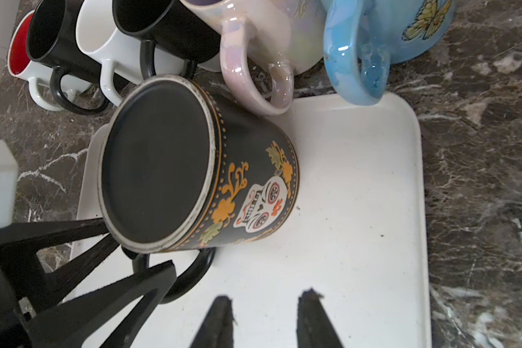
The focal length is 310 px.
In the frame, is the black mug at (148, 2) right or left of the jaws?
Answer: left
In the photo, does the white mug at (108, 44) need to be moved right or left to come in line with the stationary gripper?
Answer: right
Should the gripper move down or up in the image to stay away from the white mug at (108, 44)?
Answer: down
